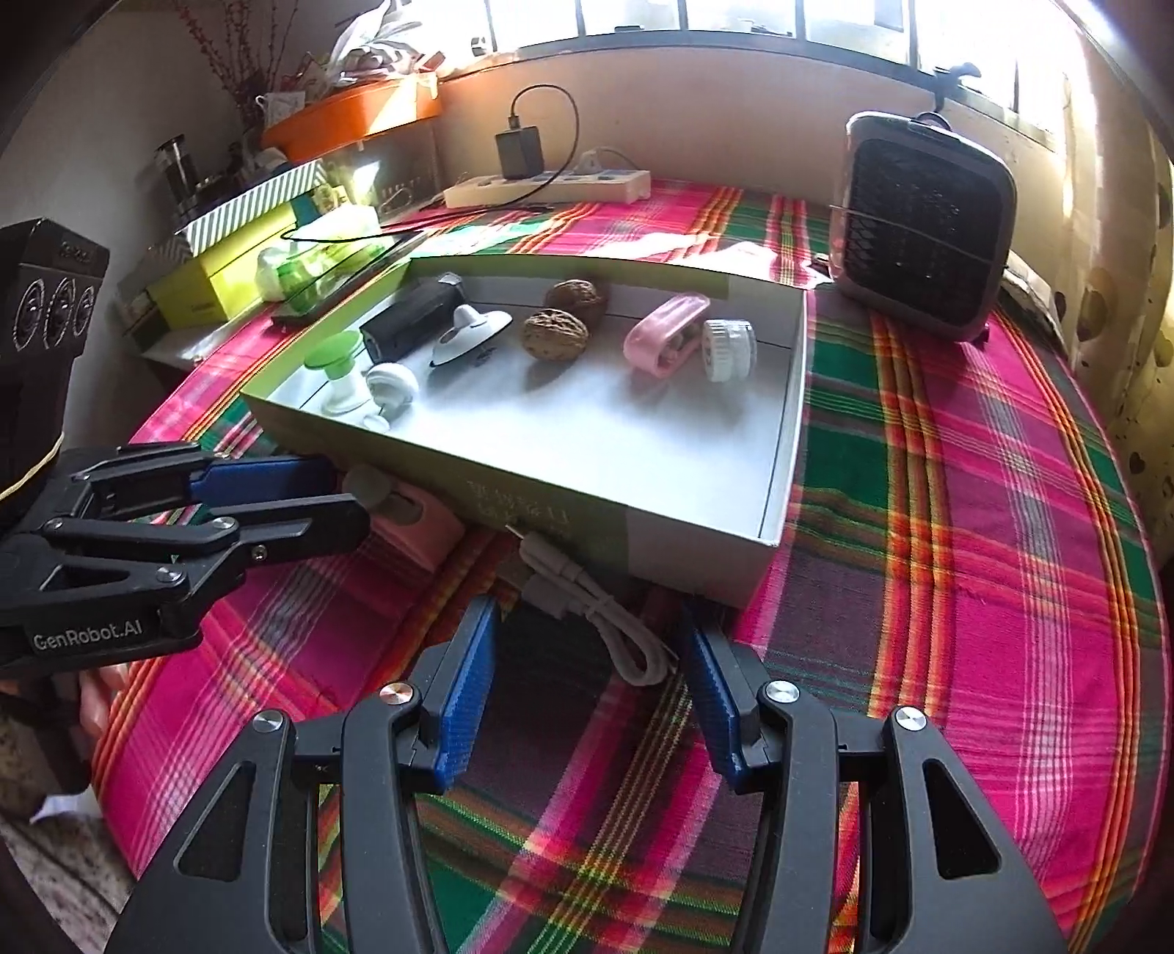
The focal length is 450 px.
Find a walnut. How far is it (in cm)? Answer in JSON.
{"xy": [552, 336], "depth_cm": 18.9}
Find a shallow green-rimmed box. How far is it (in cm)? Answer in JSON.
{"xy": [666, 481], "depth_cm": 15.7}
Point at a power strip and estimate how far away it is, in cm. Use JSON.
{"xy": [625, 187], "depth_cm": 38.2}
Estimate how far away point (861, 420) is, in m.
0.168
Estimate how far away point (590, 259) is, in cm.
21.1
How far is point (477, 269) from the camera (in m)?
0.244
